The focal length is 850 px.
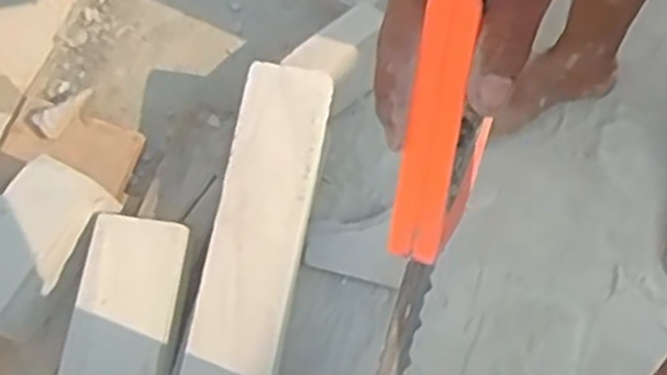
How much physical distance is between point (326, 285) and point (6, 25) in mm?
553

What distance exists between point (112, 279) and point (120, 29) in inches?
18.46

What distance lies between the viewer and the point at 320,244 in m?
1.133

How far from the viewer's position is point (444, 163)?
35.6 cm

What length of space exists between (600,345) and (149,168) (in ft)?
2.118

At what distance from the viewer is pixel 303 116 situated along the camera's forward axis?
3.426ft

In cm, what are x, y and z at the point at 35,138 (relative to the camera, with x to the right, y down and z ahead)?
(-42.8, -7.2, 127.9)

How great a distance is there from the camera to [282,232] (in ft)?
3.319

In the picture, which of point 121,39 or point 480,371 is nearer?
point 480,371

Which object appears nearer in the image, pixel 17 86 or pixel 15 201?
pixel 15 201

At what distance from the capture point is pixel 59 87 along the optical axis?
50.62 inches

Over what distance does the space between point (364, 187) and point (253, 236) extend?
0.724 feet

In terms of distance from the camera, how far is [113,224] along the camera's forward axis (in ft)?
3.440

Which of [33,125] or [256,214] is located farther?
[33,125]

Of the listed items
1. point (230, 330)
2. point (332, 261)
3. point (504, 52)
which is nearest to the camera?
point (504, 52)

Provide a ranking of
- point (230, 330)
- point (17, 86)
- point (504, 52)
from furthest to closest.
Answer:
point (17, 86) > point (230, 330) > point (504, 52)

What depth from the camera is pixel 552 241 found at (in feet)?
3.602

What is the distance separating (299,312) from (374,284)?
104 millimetres

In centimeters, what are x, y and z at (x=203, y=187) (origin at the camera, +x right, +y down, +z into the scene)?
(-16.9, 0.0, 114.9)

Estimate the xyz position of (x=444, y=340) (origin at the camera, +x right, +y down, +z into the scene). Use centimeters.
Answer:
(14.2, 19.4, 107.6)

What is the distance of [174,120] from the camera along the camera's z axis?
123.4 cm

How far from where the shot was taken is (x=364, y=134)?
1.180 meters

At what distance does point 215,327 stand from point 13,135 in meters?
0.475
